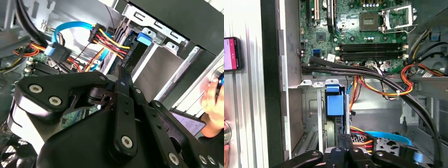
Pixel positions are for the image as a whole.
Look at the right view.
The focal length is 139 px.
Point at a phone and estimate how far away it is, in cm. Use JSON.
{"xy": [231, 52], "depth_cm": 32.8}
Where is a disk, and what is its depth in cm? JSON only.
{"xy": [335, 104], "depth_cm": 18.3}
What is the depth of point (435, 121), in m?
0.228
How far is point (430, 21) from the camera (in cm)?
25.4
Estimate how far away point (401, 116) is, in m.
0.283
